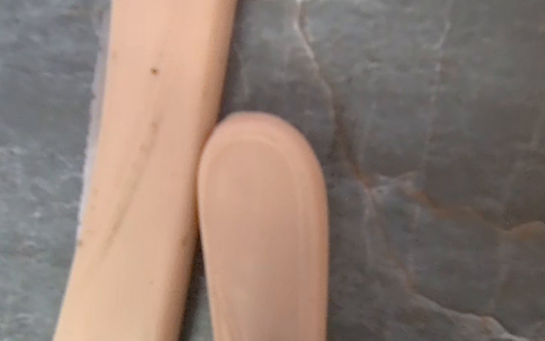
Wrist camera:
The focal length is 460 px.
point column 213, row 227 depth from viewpoint (cm)	7.8
depth reading for point column 490, row 186 (cm)	8.2
point column 360, row 223 depth (cm)	8.5
point column 466, row 337 z distance from camera (cm)	8.2
point column 143, row 328 z distance from camera (cm)	8.4
depth of point column 502, row 323 (cm)	8.1
Euclidean point column 490, row 186–point column 143, row 328 (cm)	6.8
